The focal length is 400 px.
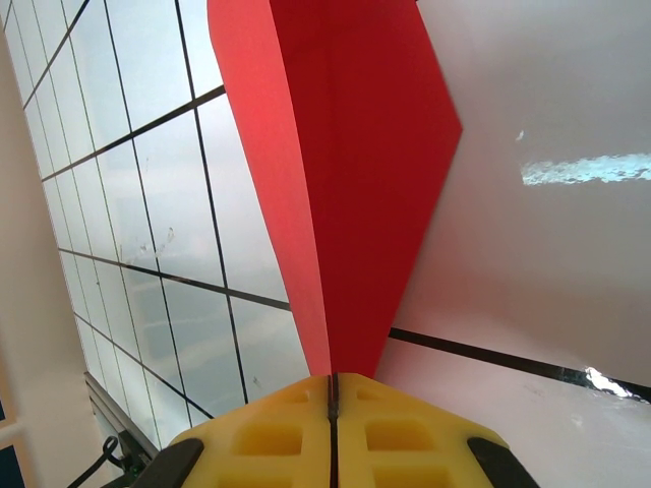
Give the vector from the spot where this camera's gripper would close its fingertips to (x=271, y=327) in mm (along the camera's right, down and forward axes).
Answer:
(-29, 5, 104)

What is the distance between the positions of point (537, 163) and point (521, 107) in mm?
14

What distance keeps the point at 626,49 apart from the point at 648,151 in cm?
2.0

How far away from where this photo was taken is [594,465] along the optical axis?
98mm

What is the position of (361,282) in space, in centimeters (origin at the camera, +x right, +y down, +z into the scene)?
(1.1, 1.0, 12.3)

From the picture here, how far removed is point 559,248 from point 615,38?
0.145 ft

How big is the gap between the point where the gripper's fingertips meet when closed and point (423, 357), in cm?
4.8

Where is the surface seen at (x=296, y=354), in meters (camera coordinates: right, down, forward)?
(-0.013, 0.049, 0.185)

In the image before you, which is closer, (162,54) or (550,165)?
(550,165)

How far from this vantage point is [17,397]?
0.60m

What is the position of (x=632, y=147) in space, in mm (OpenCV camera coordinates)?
(62, -20, 80)

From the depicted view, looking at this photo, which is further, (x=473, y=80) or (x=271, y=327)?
(x=271, y=327)

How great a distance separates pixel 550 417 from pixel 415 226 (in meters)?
0.06

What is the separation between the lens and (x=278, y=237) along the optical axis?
0.17 metres

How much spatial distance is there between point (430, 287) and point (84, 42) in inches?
13.12

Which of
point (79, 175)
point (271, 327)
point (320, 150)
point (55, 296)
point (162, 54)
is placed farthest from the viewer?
point (55, 296)

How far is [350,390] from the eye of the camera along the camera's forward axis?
0.261 ft

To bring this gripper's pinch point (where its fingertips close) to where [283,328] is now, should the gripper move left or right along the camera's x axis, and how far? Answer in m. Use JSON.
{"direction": "left", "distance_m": 0.022}

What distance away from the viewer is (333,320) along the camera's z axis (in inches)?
4.90

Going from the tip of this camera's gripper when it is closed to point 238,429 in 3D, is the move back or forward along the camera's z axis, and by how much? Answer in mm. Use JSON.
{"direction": "back", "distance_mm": 27}

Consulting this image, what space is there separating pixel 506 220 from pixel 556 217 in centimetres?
1.2

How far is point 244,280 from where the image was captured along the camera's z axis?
20.5cm

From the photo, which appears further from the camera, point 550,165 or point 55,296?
point 55,296

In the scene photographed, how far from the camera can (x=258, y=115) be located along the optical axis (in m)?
0.15

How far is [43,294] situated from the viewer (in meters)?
0.61

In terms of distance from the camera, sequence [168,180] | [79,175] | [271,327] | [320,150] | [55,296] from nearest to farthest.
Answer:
1. [320,150]
2. [271,327]
3. [168,180]
4. [79,175]
5. [55,296]

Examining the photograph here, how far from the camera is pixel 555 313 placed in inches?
3.83
